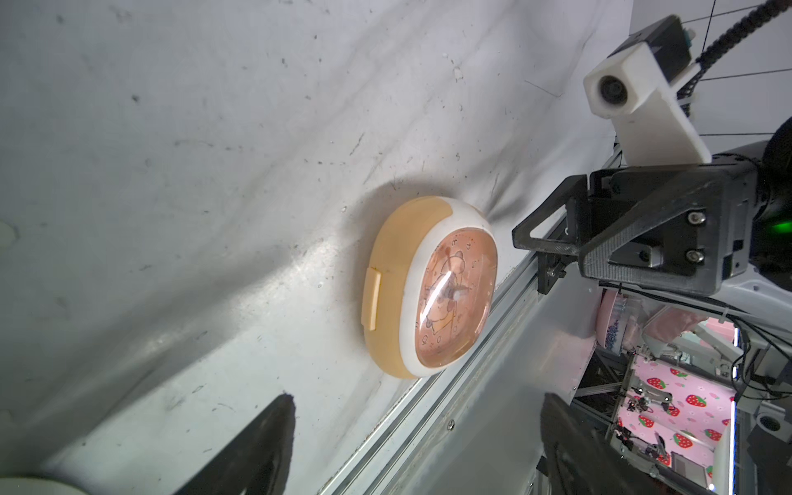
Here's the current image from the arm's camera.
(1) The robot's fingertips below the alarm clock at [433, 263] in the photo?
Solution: Yes
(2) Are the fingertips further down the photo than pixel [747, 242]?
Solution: Yes
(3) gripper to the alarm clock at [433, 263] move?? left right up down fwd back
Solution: Right: 0.012 metres, then up: 0.016 metres, then forward: 0.064 metres
